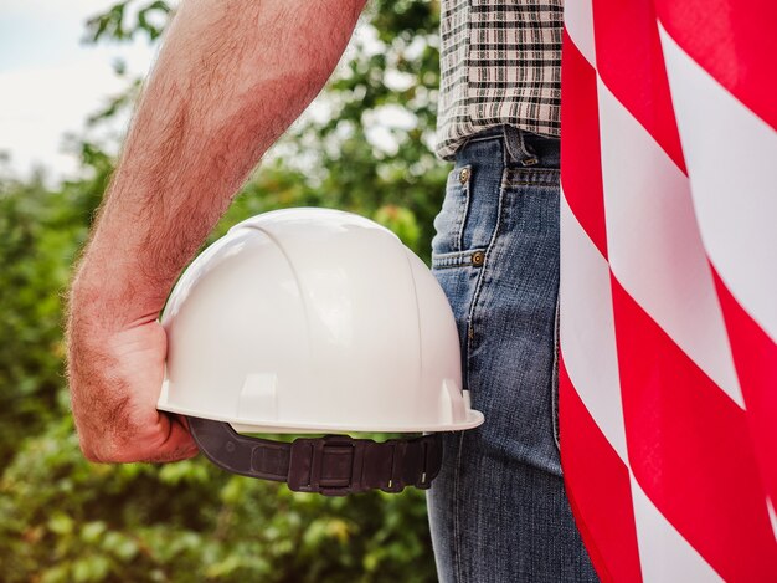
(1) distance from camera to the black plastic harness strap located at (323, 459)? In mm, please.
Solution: Looks like 991 millimetres.
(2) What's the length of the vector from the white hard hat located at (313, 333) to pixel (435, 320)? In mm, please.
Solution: About 98 millimetres.
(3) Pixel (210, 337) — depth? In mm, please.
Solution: 1002 millimetres from the camera.
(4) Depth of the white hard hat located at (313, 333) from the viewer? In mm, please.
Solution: Looks like 978 millimetres.
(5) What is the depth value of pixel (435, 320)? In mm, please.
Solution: Pixel (435, 320) sits about 1021 millimetres away.
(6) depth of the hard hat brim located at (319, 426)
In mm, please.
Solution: 973 millimetres from the camera.
